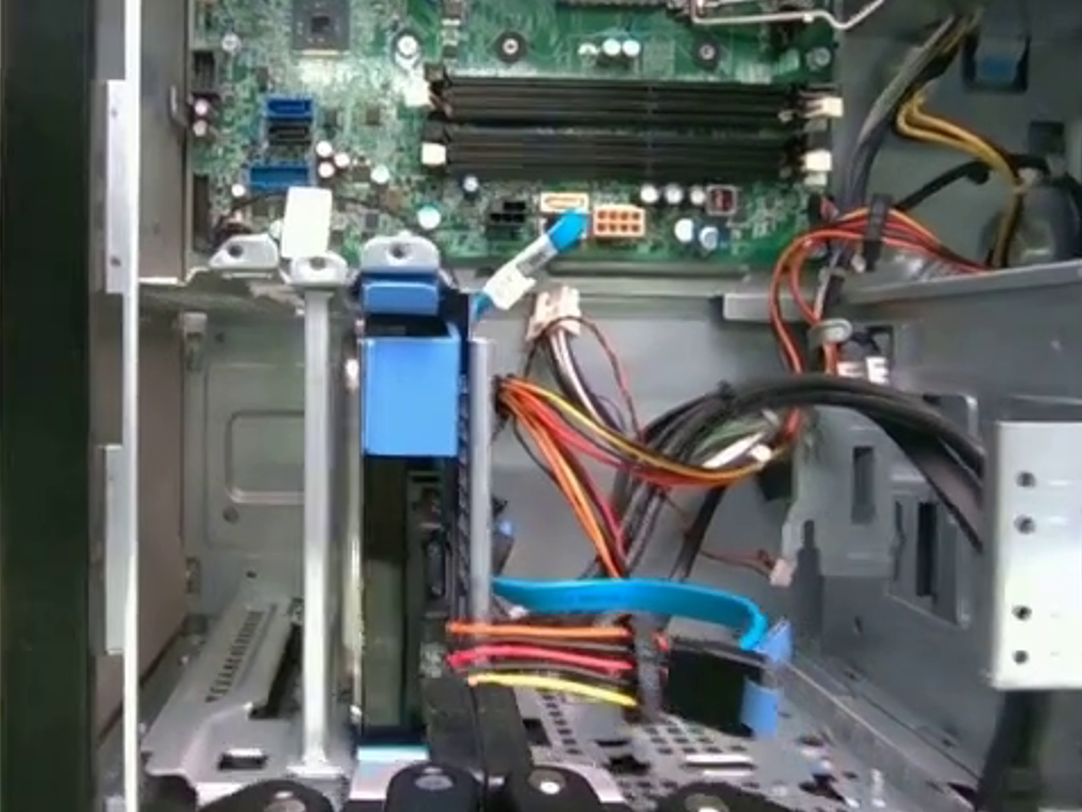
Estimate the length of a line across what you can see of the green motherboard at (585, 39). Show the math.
Physical size ≈ 24.4 cm
Edges: (193, 31), (830, 45)
Apparent size = √((830 - 193)² + (45 - 31)²) = 637 px
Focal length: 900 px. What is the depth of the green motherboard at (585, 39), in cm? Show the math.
Depth = focal length · physical size / apparent size = 900 · 24.4 / 637 = 34.5 cm
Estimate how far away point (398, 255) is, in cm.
20.3
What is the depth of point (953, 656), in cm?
27.1
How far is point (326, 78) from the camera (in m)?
0.339
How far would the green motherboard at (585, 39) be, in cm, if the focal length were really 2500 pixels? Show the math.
Depth = focal length · physical size / apparent size = 2500 · 24.4 / 637 = 95.8 cm
